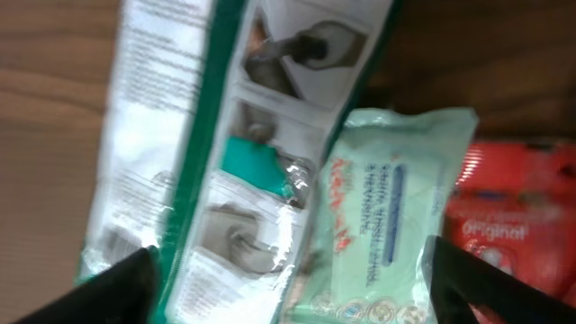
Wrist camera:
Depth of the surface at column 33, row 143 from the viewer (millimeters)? 182 mm
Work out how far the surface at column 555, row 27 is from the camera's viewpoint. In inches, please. 5.3 in
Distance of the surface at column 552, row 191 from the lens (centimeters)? 13.0 cm
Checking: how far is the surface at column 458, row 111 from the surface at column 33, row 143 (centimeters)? 24.4 cm
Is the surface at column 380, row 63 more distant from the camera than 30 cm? Nope
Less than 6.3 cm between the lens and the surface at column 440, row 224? Nope
